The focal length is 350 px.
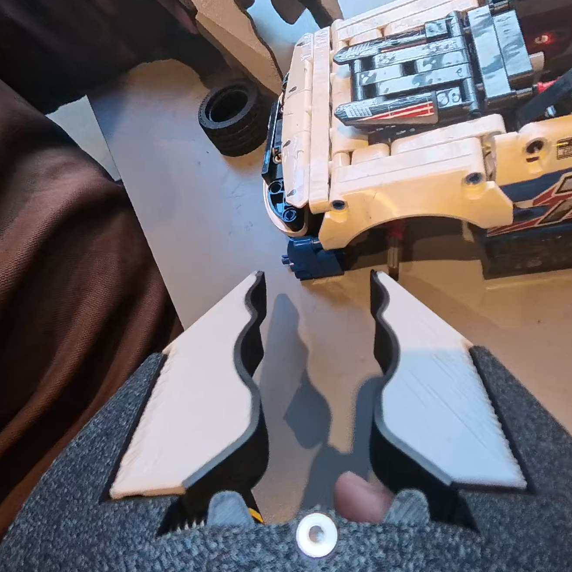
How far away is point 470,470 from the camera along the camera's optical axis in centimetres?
5.9

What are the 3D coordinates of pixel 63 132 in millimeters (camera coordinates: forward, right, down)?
(322, -181, -124)

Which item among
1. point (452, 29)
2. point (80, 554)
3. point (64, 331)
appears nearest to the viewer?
point (80, 554)

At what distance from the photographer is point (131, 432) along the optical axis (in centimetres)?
7.2

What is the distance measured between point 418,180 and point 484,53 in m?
0.057

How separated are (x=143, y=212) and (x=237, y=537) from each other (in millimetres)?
240

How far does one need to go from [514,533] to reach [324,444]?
10.2 cm

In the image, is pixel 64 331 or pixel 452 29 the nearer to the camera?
pixel 452 29

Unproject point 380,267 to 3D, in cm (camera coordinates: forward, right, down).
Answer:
(16.8, 4.7, -0.8)

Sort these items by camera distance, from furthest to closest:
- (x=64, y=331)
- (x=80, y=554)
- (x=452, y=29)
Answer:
(x=64, y=331)
(x=452, y=29)
(x=80, y=554)

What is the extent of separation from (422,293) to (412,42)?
0.103 meters

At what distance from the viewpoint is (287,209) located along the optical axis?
0.501 ft

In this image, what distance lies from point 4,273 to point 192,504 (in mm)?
202

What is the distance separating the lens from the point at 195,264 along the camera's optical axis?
0.218m

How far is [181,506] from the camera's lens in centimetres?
6.0

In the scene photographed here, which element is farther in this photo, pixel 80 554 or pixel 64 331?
pixel 64 331

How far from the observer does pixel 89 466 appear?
0.219 feet

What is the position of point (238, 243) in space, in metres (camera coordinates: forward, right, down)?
(0.211, -0.026, -0.023)

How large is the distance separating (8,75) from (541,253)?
1.453ft

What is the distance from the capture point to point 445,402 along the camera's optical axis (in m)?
0.073

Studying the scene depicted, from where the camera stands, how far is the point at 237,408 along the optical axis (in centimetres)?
7.6

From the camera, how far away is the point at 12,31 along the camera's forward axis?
0.326 meters
